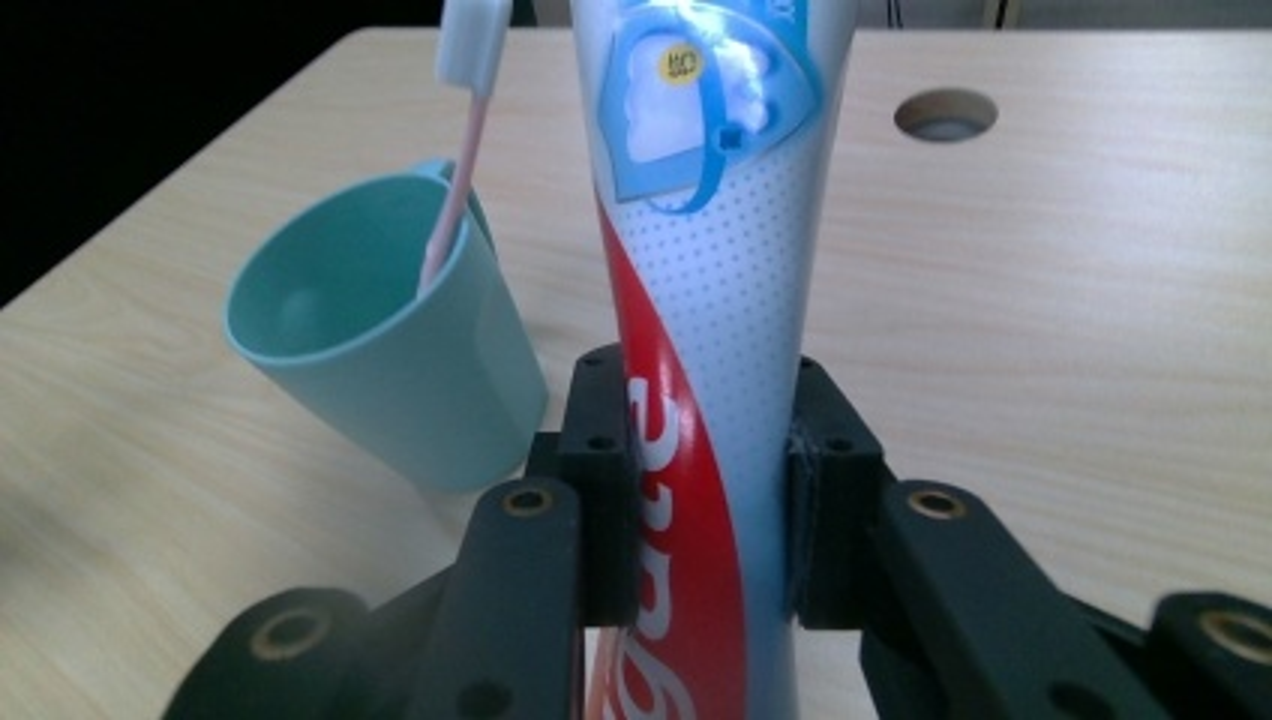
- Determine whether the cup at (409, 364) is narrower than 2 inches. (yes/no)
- no
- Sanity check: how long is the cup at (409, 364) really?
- 4.5 inches
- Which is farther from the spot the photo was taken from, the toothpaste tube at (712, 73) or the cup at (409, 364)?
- the cup
